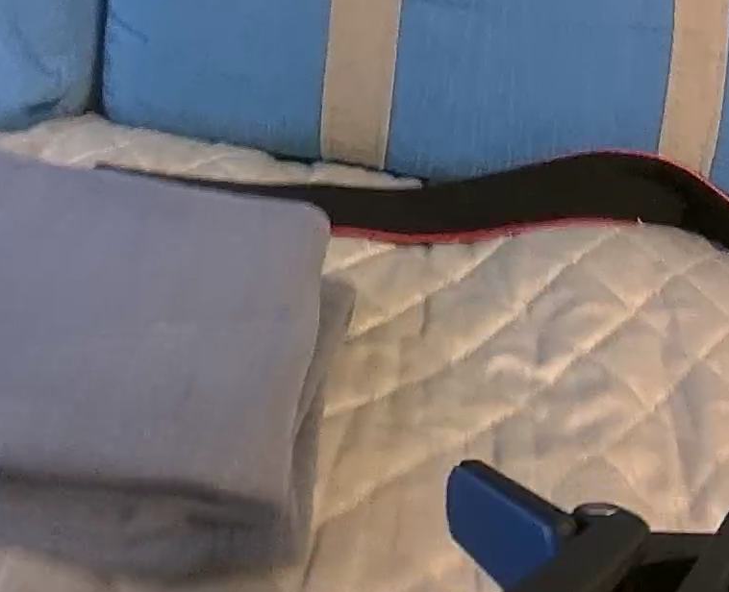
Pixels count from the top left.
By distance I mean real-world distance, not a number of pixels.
Operator: how far apart the spot at 576,288 and the spot at 680,545
Robot: Close to 30.0cm.
Operator: how far apart the spot at 663,143 and the spot at 310,173
Robot: Close to 24.0cm.
Operator: how far apart the spot at 151,46 and the spot at 401,314
Robot: Close to 25.8cm.
Operator: Does the spot at 576,288 lie beyond 90cm of the camera?
Robot: No.
